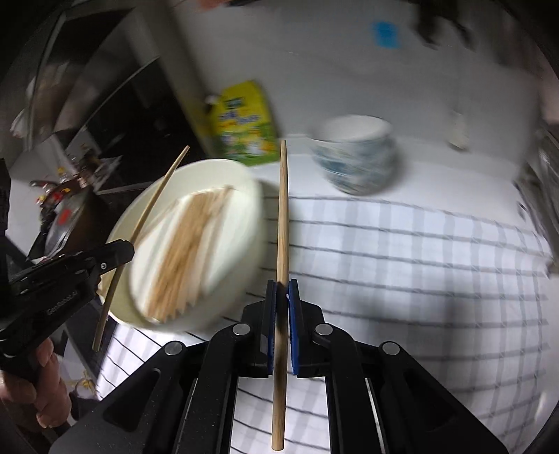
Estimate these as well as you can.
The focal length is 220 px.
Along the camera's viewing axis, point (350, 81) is 10.5 inches out.
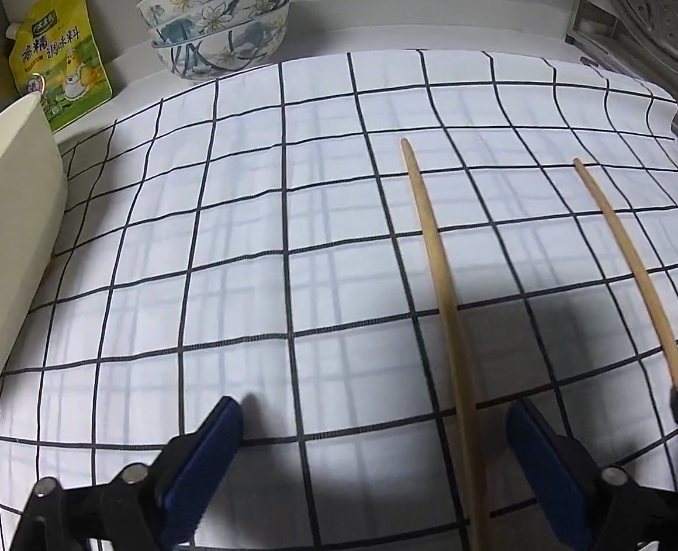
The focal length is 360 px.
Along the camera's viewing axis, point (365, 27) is 12.3 inches out.
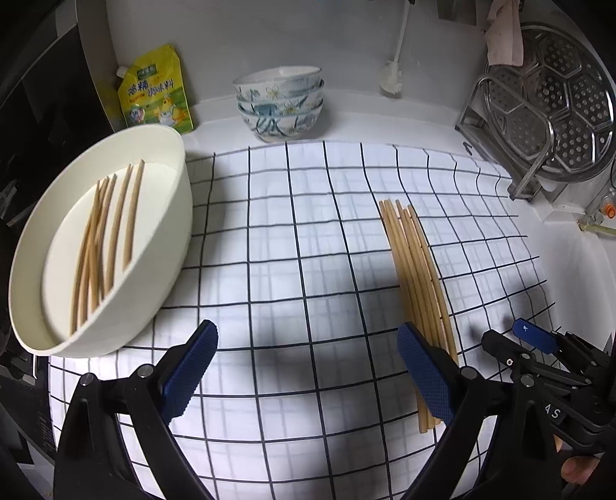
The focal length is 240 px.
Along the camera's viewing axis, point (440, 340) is 6.9 inches out.
